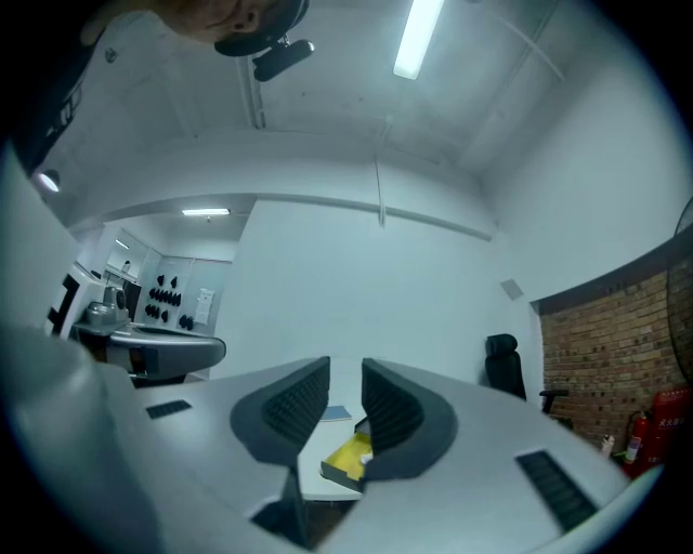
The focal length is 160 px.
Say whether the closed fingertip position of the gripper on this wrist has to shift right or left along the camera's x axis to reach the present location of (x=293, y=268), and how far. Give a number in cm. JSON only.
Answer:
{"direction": "left", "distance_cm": 34.2}

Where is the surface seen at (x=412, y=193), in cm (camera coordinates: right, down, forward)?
(57.3, -77.1, 134.8)

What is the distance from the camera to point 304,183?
1205mm

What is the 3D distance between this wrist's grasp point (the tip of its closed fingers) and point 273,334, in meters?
0.91

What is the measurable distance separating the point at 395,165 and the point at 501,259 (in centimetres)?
145.7

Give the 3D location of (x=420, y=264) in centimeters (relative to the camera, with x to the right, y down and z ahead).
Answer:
(53.3, -9.6, 116.4)

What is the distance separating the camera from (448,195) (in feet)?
4.75

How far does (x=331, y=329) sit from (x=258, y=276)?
564 millimetres

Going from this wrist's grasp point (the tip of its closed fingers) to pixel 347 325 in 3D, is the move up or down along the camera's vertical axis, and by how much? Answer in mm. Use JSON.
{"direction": "down", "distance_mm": 228}

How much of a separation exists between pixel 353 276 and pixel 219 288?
262.7 centimetres

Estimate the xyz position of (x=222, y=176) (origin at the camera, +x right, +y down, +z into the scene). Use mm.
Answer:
(-1153, -918, 1135)

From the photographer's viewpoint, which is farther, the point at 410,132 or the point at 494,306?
the point at 410,132

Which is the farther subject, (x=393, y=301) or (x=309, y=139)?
(x=309, y=139)

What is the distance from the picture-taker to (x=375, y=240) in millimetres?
1169

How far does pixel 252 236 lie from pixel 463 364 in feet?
5.77

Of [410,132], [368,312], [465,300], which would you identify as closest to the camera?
[368,312]

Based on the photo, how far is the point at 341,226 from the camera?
116.6 cm

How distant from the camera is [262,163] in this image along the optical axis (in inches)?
48.75

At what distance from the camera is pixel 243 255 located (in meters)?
0.98

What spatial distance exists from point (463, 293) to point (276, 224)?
1.52m

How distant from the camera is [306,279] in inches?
39.20

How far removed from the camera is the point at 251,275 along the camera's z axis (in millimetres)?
951

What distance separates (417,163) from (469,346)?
188.0 cm

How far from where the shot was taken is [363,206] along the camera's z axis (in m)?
1.24

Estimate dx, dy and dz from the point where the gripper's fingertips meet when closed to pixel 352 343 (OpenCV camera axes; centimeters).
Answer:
(2.6, 33.0, 80.4)

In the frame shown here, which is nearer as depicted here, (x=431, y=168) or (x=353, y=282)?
(x=353, y=282)

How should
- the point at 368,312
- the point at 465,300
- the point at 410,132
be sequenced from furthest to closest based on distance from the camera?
the point at 410,132, the point at 465,300, the point at 368,312
